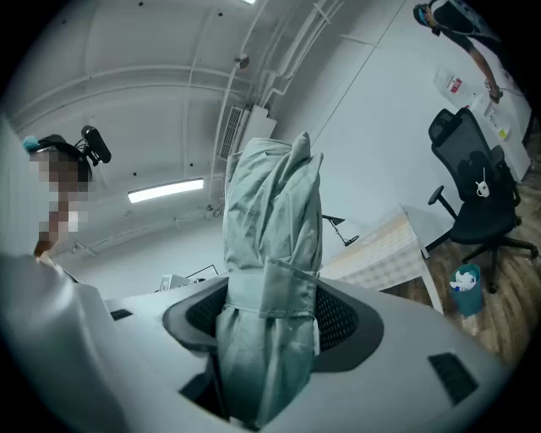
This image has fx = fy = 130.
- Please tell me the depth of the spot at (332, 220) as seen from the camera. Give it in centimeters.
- 139.4cm
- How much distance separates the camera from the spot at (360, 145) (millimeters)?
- 1042mm
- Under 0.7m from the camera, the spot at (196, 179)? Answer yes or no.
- no
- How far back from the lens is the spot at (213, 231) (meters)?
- 2.972m
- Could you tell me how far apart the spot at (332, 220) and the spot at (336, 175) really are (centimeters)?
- 54.0cm
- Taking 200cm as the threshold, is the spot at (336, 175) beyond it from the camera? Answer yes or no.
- no
